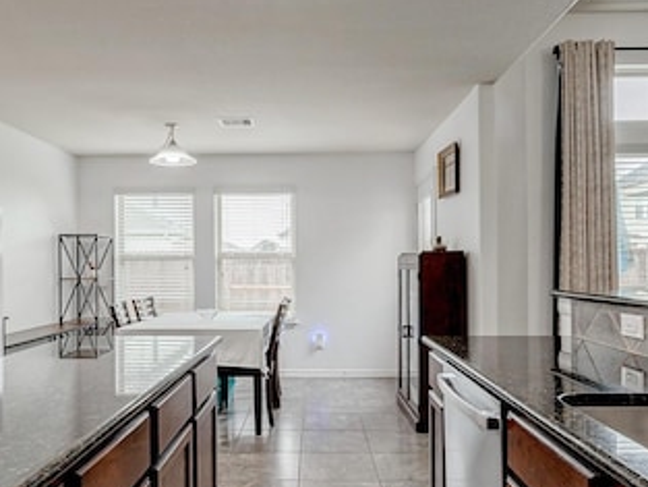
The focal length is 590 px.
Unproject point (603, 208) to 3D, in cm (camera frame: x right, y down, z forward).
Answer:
(190, -23, 416)

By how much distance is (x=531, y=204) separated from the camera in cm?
428

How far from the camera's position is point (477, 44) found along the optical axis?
346 centimetres

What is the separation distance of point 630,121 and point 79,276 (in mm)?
5292

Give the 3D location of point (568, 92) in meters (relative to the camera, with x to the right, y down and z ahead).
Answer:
(1.67, -1.04, 4.22)

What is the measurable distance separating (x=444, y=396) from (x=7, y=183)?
443cm

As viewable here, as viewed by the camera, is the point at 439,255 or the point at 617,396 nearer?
the point at 617,396

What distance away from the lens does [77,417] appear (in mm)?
1329

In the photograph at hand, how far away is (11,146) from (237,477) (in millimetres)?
3642

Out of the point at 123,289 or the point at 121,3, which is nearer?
the point at 121,3

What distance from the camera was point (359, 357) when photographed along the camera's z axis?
265 inches

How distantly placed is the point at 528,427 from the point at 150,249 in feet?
19.2

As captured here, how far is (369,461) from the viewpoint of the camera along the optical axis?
3.87 m

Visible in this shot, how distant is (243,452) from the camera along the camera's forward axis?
13.2 ft

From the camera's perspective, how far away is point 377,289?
679 cm

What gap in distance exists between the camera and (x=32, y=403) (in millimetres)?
1458

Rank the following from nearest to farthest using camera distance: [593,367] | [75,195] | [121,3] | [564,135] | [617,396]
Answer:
[617,396]
[593,367]
[121,3]
[564,135]
[75,195]

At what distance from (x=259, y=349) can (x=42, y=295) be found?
2631mm

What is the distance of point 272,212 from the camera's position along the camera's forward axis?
22.3 ft

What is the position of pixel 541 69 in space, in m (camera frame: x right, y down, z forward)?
(1.53, -1.23, 4.34)

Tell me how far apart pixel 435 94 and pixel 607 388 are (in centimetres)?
320

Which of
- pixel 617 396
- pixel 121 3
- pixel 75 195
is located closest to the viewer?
pixel 617 396
